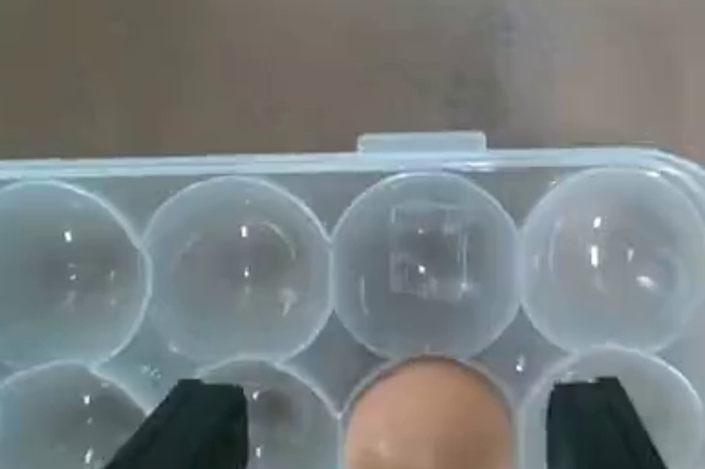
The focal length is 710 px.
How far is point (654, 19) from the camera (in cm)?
19.9
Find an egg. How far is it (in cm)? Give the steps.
Position in the image: (431, 433)
Opposite edges: (345, 457), (513, 457)
Size in pixels = 513 − 345 = 168 px
Real size ≈ 4.1 cm
Distance from the camera = focal length × real size ÷ size in pixels = 710 × 4.1 ÷ 168 = 17.3 cm
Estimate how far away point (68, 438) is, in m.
0.193
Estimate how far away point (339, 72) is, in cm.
19.9
